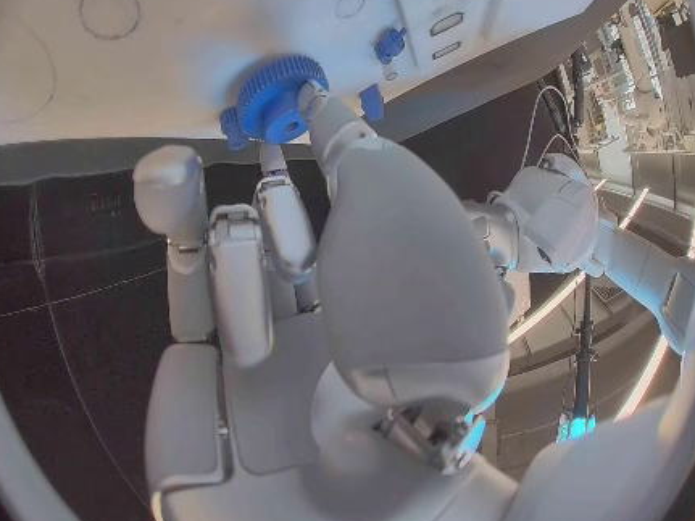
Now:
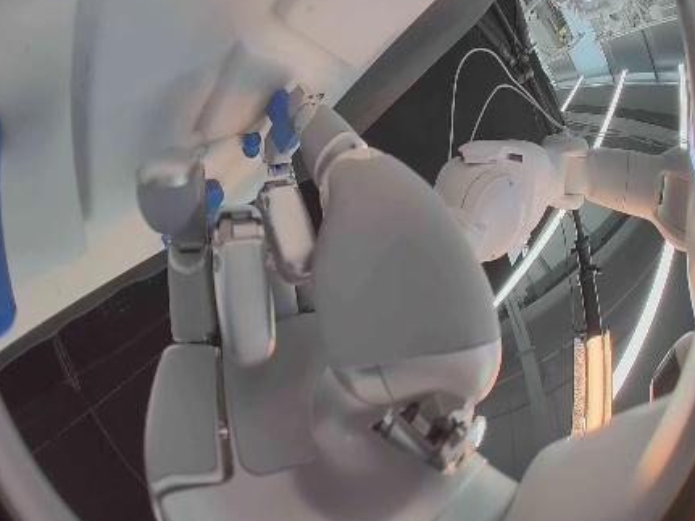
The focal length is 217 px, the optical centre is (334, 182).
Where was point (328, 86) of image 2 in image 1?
[464, 42]
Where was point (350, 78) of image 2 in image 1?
[469, 53]
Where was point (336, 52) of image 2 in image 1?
[499, 8]
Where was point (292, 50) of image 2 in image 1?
out of view
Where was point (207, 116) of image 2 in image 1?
out of view
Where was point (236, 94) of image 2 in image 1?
out of view
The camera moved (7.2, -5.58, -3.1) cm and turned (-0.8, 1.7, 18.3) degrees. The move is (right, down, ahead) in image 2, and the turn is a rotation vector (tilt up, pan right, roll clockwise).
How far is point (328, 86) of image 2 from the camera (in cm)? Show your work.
Match in image 1: (464, 42)
Lens distortion: too large to triangulate
Estimated depth ≈ 17.5 cm
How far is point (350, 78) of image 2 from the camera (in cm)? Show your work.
Match in image 1: (469, 53)
Lens distortion: too large to triangulate
Estimated depth ≈ 20.8 cm
